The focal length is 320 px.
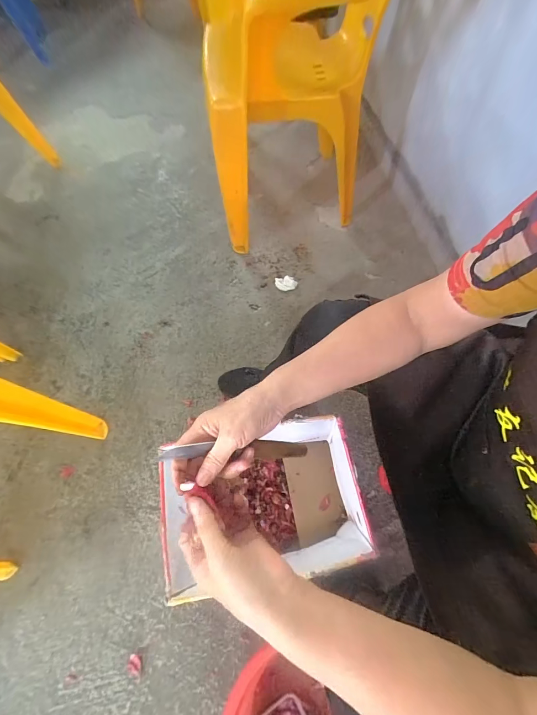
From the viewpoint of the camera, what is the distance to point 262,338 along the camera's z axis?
0.948 meters

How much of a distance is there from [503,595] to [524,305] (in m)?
0.312

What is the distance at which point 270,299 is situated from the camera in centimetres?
100.2

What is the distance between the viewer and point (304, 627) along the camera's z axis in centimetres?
26.2

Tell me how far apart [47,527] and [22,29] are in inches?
88.32

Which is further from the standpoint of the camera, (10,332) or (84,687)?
(10,332)

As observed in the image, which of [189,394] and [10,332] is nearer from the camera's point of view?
[189,394]

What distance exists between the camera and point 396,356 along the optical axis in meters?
0.381

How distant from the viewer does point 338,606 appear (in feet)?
0.937

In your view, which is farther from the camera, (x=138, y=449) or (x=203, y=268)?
(x=203, y=268)

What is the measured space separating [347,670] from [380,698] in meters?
0.029

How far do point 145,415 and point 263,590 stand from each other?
682 millimetres

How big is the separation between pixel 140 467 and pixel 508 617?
0.752m

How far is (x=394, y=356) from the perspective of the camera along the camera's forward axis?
37.9 cm

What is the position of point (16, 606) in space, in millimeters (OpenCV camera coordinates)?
(-555, 549, 707)

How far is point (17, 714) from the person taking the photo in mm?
631

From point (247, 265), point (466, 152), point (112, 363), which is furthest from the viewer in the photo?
point (247, 265)

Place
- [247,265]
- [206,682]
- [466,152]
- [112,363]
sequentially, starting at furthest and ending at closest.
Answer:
[247,265] → [112,363] → [466,152] → [206,682]

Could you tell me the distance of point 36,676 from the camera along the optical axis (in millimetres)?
655

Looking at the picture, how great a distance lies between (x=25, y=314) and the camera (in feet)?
3.399

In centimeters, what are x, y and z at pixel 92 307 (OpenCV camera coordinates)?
(-55.8, -15.9, 101.8)

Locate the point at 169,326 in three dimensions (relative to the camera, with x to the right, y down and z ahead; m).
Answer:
(-0.301, -0.094, 0.981)

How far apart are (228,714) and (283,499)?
13.97 inches
